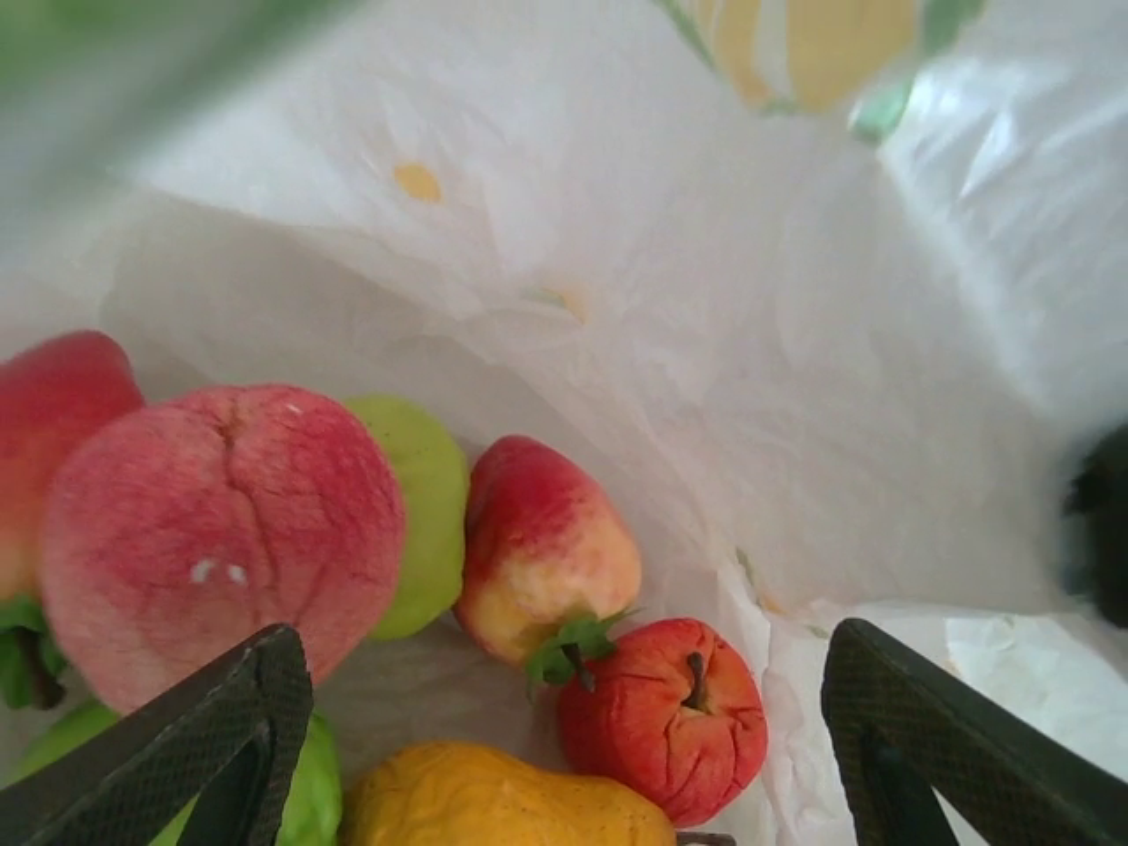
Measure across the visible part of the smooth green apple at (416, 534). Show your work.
Physical size ≈ 6.6 cm
Edges: (402, 399), (427, 625)
Size in pixels = √((427 - 402)² + (625 - 399)²) = 227 px
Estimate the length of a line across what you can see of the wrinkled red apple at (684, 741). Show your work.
Physical size ≈ 5.6 cm
Edges: (605, 656), (736, 797)
Size in pixels = √((736 - 605)² + (797 - 656)²) = 192 px
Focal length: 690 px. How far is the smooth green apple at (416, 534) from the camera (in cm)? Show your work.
Depth = focal length · physical size / size in pixels = 690 · 6.6 / 227 = 20.1 cm
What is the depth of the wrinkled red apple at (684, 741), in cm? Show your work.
Depth = focal length · physical size / size in pixels = 690 · 5.6 / 192 = 20.1 cm
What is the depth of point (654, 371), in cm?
32.5
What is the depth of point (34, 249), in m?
0.203
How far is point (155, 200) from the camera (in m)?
0.228
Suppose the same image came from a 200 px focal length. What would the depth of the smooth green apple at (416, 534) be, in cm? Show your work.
Depth = focal length · physical size / size in pixels = 200 · 6.6 / 227 = 5.8 cm
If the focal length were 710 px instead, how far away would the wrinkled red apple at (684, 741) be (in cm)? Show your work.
Depth = focal length · physical size / size in pixels = 710 · 5.6 / 192 = 20.7 cm
